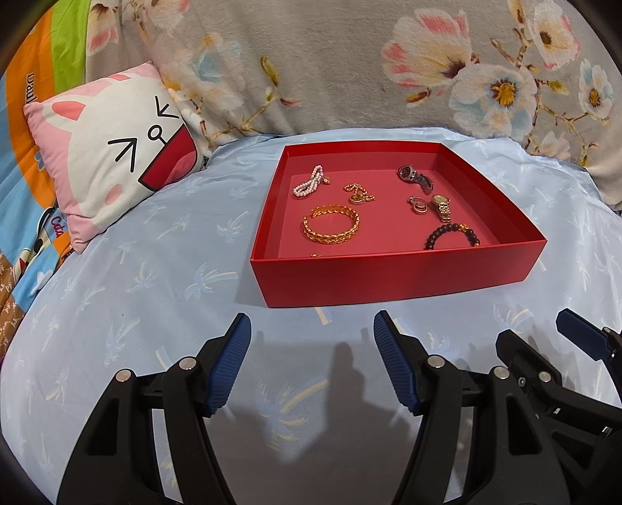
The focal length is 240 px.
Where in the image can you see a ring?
(358, 192)

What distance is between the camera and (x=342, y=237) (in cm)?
22.2

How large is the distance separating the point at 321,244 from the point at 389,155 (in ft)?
0.655

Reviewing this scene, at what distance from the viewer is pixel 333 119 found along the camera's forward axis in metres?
0.440

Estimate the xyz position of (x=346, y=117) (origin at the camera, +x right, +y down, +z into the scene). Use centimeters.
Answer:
(7.3, -27.8, 43.4)

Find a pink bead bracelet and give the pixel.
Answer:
(309, 182)

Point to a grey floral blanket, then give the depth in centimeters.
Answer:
[311, 58], 33.7 centimeters

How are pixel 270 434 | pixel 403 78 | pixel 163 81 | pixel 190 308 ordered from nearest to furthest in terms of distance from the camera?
pixel 270 434, pixel 190 308, pixel 403 78, pixel 163 81

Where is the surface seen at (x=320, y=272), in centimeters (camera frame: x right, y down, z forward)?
(0.6, 1.2, 14.7)

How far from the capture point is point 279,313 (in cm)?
17.1

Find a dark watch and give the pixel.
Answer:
[414, 176]

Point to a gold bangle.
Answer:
[331, 225]

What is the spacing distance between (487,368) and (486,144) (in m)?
0.414

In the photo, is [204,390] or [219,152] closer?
[204,390]

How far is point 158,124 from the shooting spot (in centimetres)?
35.4

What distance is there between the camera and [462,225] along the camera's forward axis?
22.0 centimetres

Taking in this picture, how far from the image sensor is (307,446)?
98 mm

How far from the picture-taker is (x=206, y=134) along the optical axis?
0.482 m

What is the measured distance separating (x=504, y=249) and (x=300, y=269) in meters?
0.150

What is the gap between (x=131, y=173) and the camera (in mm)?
324

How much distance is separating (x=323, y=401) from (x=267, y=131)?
1.695ft

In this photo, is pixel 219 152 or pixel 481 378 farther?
pixel 219 152

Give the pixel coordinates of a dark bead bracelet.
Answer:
(451, 234)
